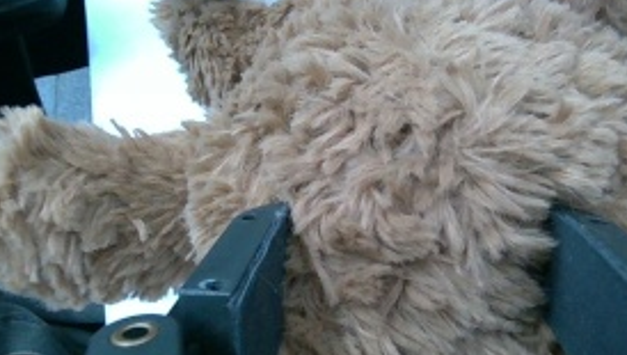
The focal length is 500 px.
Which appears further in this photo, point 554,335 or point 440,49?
point 440,49

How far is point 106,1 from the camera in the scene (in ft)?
1.36

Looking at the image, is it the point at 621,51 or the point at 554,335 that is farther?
the point at 621,51

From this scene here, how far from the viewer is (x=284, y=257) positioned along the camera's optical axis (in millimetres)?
95

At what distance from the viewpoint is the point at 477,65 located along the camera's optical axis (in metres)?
0.10

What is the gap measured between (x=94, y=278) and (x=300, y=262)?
77 mm

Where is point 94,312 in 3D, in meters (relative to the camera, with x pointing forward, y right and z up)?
(0.330, -0.139, -0.087)

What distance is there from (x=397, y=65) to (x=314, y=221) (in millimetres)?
40

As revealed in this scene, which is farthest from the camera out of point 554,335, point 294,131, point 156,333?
point 294,131

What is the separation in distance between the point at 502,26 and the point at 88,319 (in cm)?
31.1

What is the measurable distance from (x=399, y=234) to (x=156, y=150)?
0.10m

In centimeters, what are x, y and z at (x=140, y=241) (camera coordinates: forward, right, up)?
(14.5, -4.8, -1.8)

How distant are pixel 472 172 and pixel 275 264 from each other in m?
0.04

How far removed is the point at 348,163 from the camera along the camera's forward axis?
97mm

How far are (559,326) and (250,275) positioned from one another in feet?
0.19

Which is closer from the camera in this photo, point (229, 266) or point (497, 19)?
point (229, 266)

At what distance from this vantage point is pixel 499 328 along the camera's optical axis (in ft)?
0.29

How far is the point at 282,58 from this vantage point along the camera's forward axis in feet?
0.43

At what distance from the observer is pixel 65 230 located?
0.424 feet

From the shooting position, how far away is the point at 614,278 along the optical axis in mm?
71

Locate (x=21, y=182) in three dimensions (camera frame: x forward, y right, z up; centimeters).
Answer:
(12.5, -6.8, -0.1)

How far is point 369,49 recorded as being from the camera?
0.381 ft

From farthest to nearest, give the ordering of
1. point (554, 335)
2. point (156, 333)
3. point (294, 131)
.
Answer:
1. point (294, 131)
2. point (554, 335)
3. point (156, 333)
